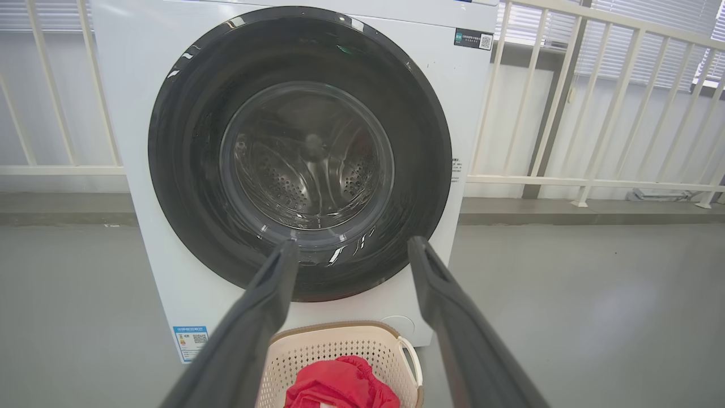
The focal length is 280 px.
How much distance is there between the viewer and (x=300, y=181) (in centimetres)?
54.2

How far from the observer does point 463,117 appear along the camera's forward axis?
0.495m

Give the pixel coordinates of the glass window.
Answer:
(306, 158)

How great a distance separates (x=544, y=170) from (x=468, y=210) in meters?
0.660

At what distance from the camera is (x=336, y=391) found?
47.9 cm

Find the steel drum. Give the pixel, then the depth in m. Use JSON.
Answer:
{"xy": [272, 181], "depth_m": 0.538}

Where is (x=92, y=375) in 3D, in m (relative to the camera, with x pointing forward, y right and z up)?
(0.612, -0.633, -0.365)

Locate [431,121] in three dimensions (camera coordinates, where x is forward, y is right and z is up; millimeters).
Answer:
(439, 110, 155)

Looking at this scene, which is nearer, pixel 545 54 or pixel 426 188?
pixel 426 188

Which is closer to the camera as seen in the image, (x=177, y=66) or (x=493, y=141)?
(x=177, y=66)

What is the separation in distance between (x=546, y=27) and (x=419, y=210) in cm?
151.9

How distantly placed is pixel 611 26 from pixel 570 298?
4.679 feet

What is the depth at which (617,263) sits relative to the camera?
1.234m

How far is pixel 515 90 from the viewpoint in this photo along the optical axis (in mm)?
1528

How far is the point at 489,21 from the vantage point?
0.442 m

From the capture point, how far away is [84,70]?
1.204 meters

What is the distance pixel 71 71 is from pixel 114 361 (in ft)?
4.542

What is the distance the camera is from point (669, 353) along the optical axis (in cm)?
76.7

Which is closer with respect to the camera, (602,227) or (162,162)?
(162,162)
